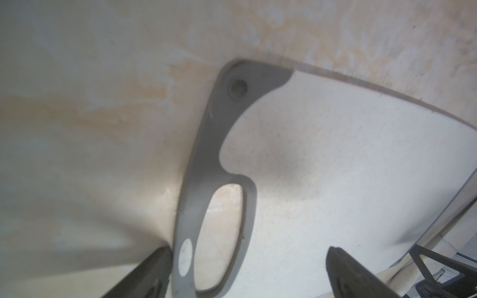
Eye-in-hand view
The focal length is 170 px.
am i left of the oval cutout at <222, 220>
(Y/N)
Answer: N
